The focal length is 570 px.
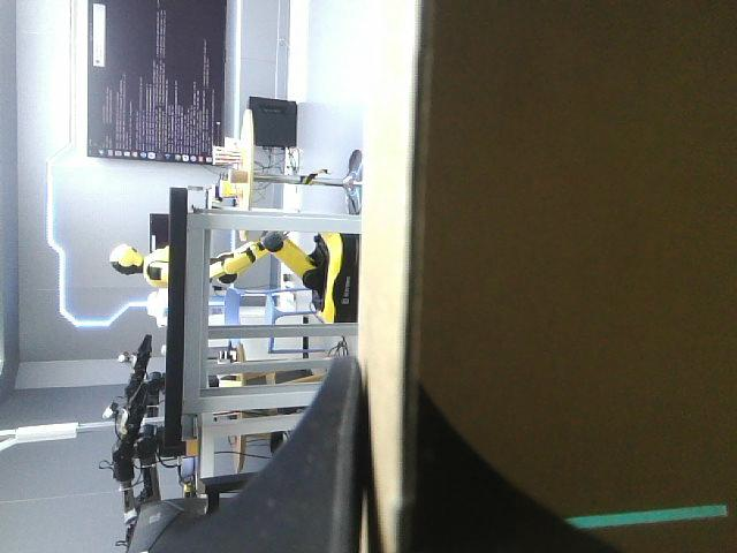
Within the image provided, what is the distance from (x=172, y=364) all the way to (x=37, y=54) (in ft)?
13.127

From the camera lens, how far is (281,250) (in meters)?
2.828

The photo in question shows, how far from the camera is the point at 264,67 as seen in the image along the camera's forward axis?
4.760 m

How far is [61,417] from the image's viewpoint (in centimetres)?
413.4

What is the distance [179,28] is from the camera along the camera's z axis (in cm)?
452.8

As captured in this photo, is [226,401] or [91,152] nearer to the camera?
[226,401]

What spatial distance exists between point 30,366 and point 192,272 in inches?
157.06

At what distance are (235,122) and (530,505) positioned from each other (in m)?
4.909

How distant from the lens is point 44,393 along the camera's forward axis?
440.5 cm

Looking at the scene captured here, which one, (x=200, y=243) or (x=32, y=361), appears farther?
(x=32, y=361)

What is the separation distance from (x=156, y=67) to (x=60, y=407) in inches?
105.69

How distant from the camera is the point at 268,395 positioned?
1353 millimetres

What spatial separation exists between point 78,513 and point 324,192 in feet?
8.286

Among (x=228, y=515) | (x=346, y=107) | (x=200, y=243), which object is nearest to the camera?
(x=228, y=515)

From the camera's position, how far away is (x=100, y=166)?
4.491m

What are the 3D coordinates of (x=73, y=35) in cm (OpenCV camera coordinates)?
(-218.4, -160.4, 432.6)

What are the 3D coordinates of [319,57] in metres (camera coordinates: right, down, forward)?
(-0.351, -1.517, 4.528)

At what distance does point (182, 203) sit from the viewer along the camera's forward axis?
49.92 inches

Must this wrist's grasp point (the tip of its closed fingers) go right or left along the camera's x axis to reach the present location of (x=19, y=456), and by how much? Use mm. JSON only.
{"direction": "left", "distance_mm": 2178}

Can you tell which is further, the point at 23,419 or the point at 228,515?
the point at 23,419

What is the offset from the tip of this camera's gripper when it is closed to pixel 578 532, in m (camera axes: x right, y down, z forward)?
(0.021, -0.002, -0.060)

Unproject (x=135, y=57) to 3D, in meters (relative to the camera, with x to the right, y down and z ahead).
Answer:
(-1.771, -1.484, 4.453)

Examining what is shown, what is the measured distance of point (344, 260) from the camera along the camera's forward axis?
103.20 inches

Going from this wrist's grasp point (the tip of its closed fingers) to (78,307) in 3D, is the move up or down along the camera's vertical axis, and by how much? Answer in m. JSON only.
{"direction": "down", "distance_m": 0.437}

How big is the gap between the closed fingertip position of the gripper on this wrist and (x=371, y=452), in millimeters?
24

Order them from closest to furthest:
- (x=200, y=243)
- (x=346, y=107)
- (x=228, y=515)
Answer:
(x=228, y=515)
(x=200, y=243)
(x=346, y=107)

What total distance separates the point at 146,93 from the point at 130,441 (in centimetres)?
374.3
